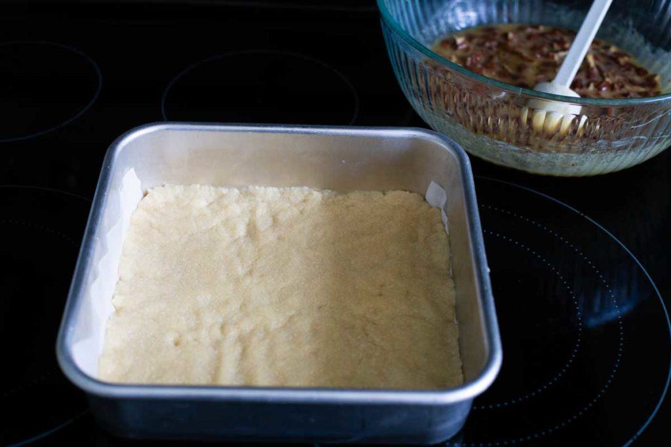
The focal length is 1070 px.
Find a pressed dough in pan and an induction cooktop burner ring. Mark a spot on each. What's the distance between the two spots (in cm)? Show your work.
Pressed dough in pan: at (284, 292), depth ≈ 65.4 cm
Induction cooktop burner ring: at (260, 53), depth ≈ 84.1 cm
Difference in the image plane ≈ 17.9 cm
Depth difference = 84.1 − 65.4 = 18.7 cm
Distance = √(difference in the image plane² + depth difference²) = √(17.9² + 18.7²) = 25.9 cm
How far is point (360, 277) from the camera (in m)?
0.664
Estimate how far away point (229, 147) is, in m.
0.690
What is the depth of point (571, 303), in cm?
67.6
